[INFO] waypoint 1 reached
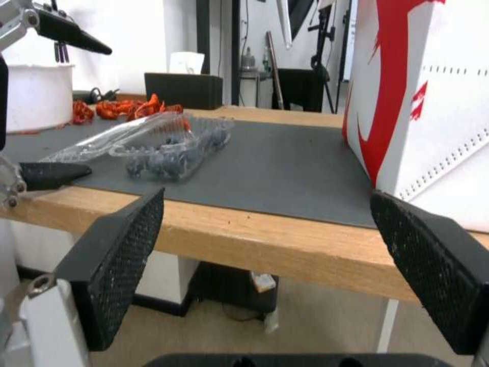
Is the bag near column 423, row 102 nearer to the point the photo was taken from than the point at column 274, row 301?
Yes.

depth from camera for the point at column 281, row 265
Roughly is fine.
Close to 196 mm.

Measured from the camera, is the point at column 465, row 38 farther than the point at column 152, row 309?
No.

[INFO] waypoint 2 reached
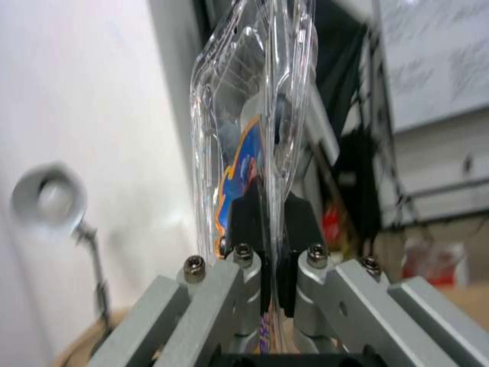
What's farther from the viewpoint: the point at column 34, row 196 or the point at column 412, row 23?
It would be the point at column 412, row 23.

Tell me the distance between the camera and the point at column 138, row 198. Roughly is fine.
Roughly 792 mm.

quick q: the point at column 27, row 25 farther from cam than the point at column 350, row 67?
No.

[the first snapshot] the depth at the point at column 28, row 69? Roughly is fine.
Approximately 420 mm.

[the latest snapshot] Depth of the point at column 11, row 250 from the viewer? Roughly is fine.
Around 1002 mm.

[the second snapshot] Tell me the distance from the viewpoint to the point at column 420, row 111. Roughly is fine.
It's about 2002 mm away.

